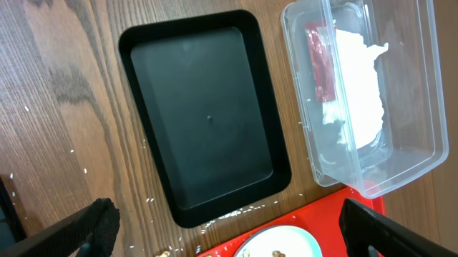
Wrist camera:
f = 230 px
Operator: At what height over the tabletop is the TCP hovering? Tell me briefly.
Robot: The tips are 10.2 inches up.
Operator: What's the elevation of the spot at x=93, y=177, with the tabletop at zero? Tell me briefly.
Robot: Its height is 0.0 inches.
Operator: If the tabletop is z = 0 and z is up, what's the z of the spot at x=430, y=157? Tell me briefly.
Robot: It's 3.8 inches up.
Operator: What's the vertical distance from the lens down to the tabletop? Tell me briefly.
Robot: The camera is at 13.6 inches.
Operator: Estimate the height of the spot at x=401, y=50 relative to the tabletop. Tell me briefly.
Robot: It's 2.3 inches up.
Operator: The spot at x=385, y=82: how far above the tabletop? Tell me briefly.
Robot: It's 0.8 inches up.
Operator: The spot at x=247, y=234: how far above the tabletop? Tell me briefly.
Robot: It's 0.0 inches up.
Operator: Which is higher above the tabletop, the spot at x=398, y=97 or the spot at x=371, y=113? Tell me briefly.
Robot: It's the spot at x=398, y=97.
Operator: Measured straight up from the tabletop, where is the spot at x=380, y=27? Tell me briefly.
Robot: It's 1.2 inches up.
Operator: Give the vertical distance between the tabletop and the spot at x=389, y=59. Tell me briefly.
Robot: It's 1.4 inches up.
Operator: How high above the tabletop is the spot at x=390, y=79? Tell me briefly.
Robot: It's 1.3 inches up.
